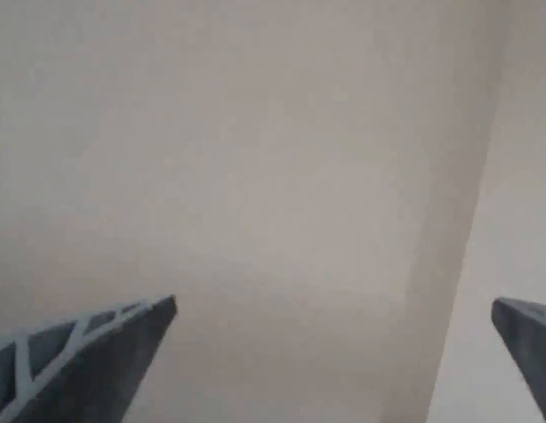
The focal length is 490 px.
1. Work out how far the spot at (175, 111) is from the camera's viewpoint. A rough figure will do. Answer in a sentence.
The z-distance from the camera to the spot at (175, 111) is 0.91m.
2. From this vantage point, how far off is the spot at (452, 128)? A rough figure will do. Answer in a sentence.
The image puts the spot at (452, 128) at a depth of 0.99m.
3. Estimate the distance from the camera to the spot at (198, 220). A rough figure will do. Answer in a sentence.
Along the camera's viewing axis, the spot at (198, 220) is 0.94m out.
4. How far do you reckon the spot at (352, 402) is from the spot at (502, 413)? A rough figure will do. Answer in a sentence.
The distance from the spot at (352, 402) to the spot at (502, 413) is 0.31m.
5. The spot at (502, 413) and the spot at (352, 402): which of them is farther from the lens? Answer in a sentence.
Comparing the spot at (352, 402) and the spot at (502, 413), the more distant object is the spot at (352, 402).
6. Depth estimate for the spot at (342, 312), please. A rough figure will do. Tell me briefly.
The spot at (342, 312) lies at roughly 0.99m from the camera.
